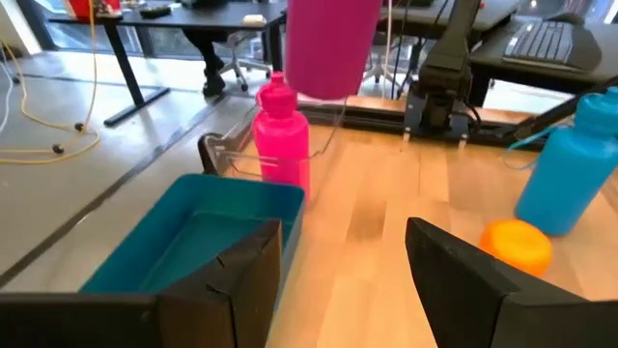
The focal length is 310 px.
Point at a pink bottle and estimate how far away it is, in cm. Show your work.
Pixel: (280, 135)
Endpoints: (279, 71), (282, 182)
Size in pixels = √((282 − 279)² + (182 − 71)²) = 111 px
Real size ≈ 14.2 cm
Distance = focal length × real size / size in pixels = 310 × 14.2 / 111 = 39.7 cm
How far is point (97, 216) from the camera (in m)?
1.68
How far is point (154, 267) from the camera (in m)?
0.39
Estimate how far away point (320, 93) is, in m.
0.25
